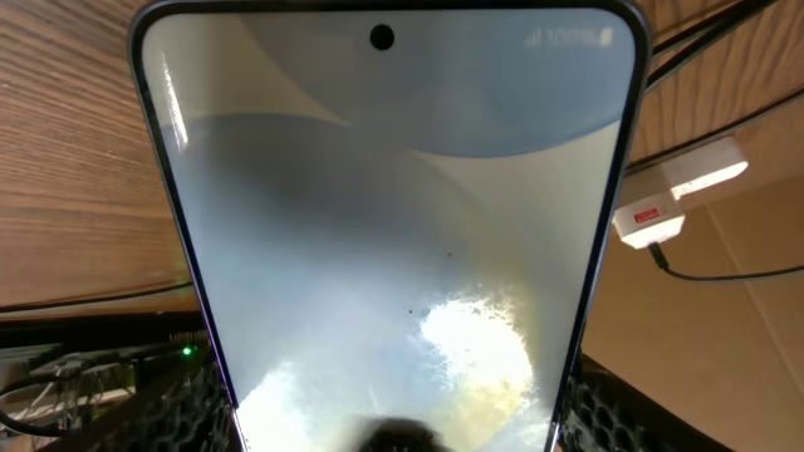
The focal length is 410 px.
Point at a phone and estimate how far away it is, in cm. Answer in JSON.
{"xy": [392, 136], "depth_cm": 6.3}
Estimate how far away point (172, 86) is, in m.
0.060
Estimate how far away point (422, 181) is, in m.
0.067
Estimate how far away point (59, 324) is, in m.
0.303
